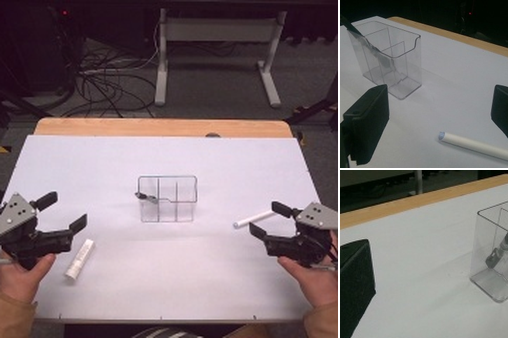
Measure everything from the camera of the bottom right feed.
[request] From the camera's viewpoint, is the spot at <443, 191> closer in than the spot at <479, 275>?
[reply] Nope.
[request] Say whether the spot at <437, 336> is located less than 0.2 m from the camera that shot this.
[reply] Nope.
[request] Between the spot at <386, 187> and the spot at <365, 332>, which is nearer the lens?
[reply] Between the spot at <365, 332> and the spot at <386, 187>, the one that comes first in depth is the spot at <365, 332>.
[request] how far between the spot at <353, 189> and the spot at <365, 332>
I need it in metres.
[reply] The distance of the spot at <353, 189> from the spot at <365, 332> is about 2.259 m.
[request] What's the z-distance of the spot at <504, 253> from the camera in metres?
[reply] The distance from the camera to the spot at <504, 253> is 0.238 m.
